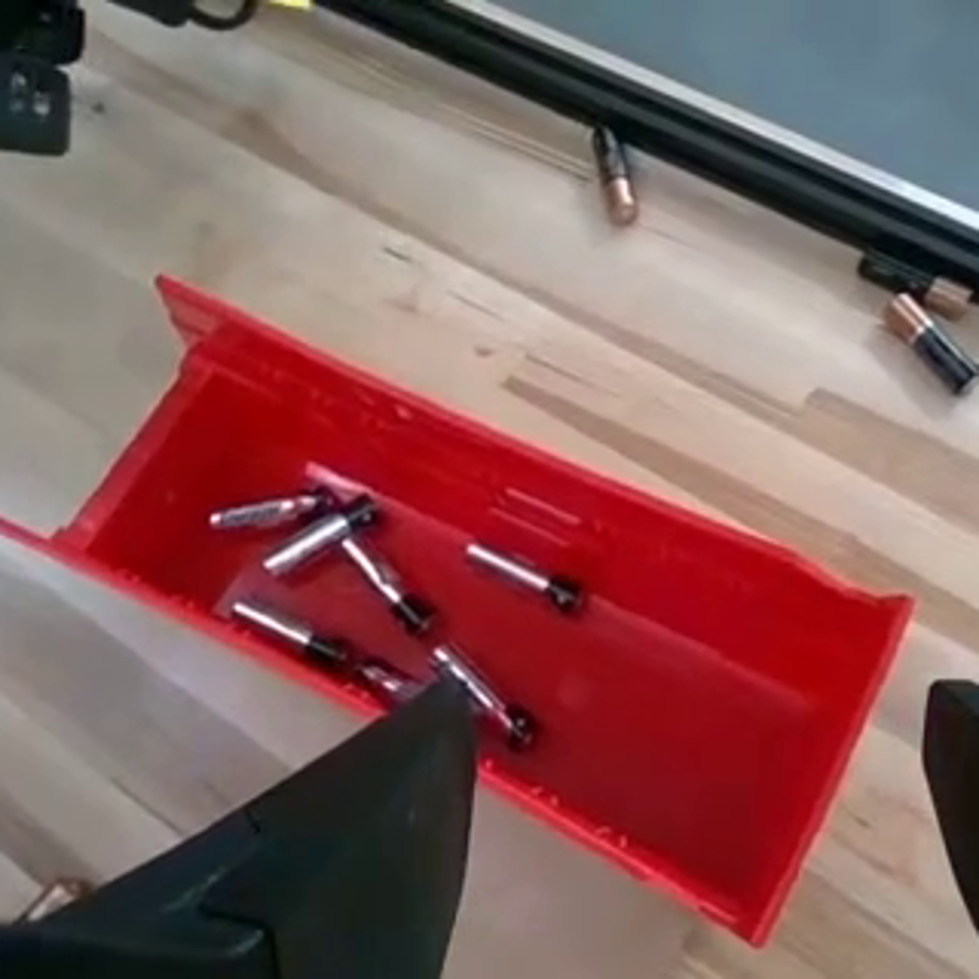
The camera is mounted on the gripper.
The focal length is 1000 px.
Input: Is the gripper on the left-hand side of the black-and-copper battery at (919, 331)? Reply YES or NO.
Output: YES
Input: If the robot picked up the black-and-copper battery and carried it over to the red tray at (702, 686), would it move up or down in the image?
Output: down
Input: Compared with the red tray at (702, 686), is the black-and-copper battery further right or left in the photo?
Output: right
